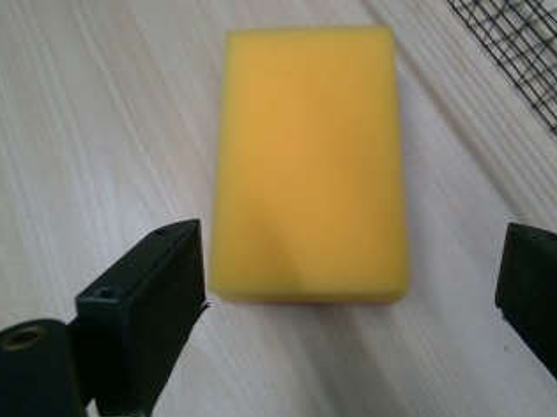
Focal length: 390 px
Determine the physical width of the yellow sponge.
around 6.8cm
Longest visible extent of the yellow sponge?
around 10.8cm
